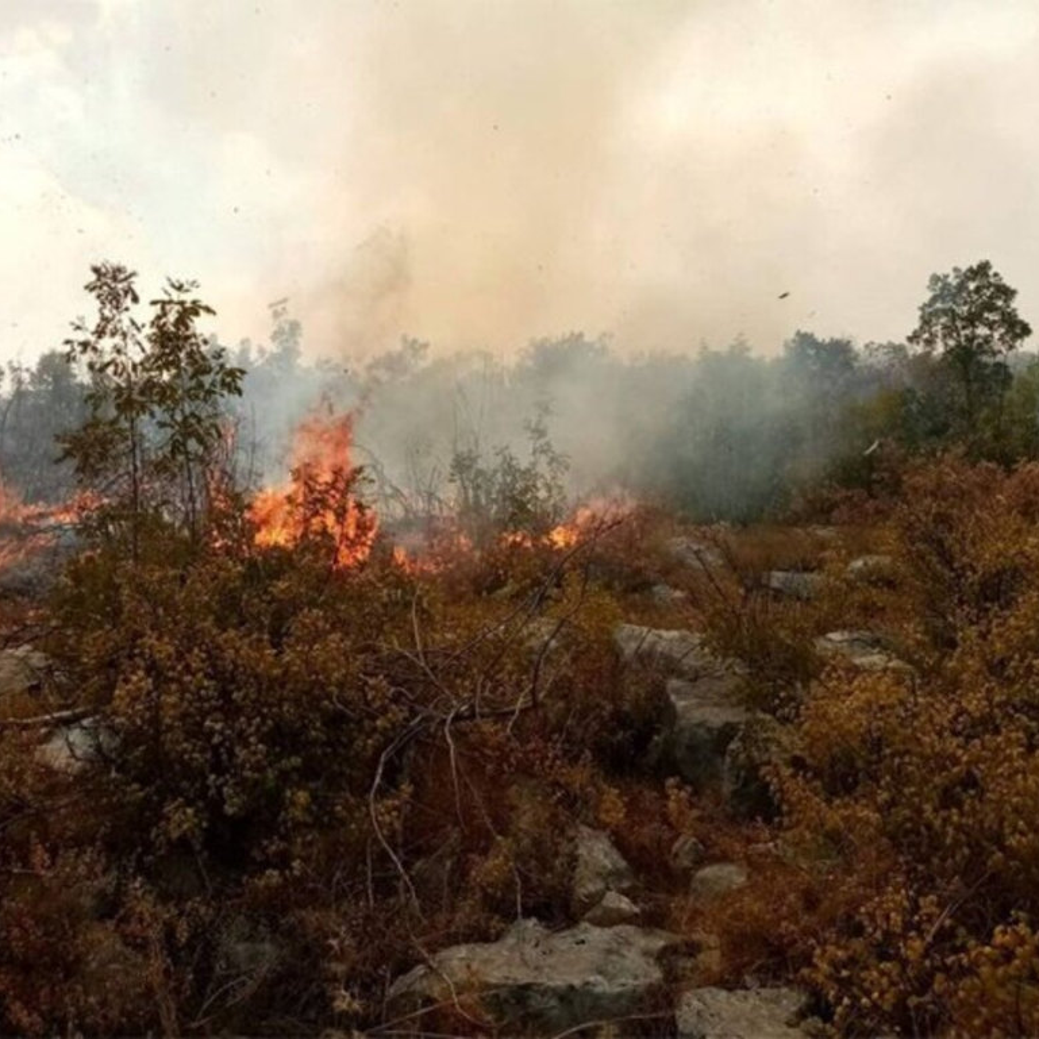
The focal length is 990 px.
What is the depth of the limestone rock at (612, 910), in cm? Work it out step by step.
Edge pixels: (584, 915), (641, 915)
Real size: about 34.1 cm
Size in pixels = 641 - 584 = 57 px
Depth = focal length * real size / size in pixels = 990 * 34.1 / 57 = 592.3 cm
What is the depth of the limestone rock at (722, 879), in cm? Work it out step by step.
Edge pixels: (688, 890), (748, 870)
Real size: about 38.7 cm
Size in pixels = sqrt((748 - 688)^2 + (890 - 870)^2) = 63 px
Depth = focal length * real size / size in pixels = 990 * 38.7 / 63 = 608.1 cm
